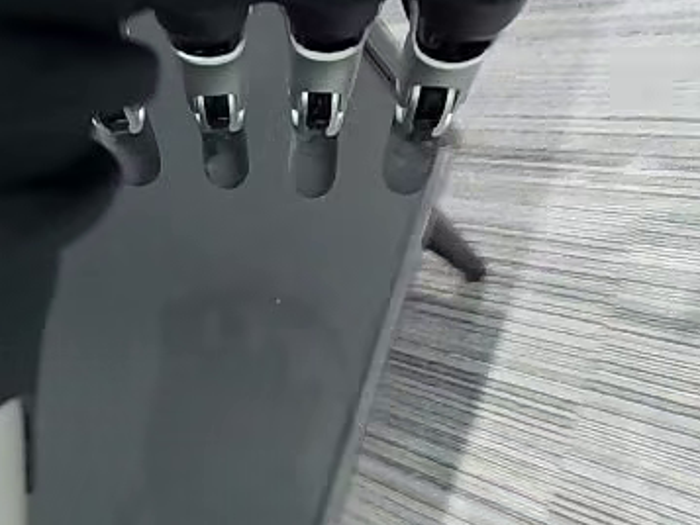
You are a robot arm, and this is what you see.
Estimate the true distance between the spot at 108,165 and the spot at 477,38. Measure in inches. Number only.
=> 3.1
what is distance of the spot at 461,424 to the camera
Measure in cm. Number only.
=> 61.0
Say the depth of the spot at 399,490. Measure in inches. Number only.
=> 24.3
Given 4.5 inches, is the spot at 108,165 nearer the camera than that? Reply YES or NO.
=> YES
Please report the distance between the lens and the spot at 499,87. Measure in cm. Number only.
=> 69.2
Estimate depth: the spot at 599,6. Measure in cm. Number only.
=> 66.6
